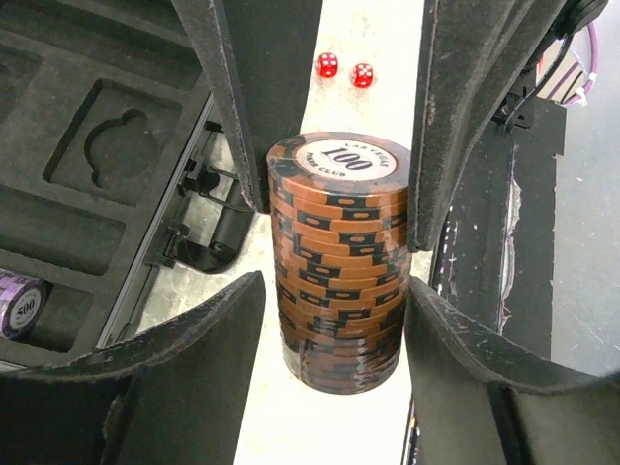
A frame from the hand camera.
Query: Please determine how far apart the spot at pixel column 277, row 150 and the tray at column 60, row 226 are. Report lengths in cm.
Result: 27 cm.
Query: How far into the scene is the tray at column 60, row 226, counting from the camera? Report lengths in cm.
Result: 32 cm.
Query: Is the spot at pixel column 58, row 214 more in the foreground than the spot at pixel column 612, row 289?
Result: Yes.
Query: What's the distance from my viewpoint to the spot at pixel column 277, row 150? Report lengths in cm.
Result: 11 cm.
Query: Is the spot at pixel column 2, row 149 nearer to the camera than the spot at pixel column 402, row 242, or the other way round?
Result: The spot at pixel column 402, row 242.
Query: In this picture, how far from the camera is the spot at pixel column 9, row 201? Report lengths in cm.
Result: 32 cm.
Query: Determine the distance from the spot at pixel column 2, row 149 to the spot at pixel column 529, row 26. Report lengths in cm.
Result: 34 cm.
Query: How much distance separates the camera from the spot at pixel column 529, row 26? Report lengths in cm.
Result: 10 cm.
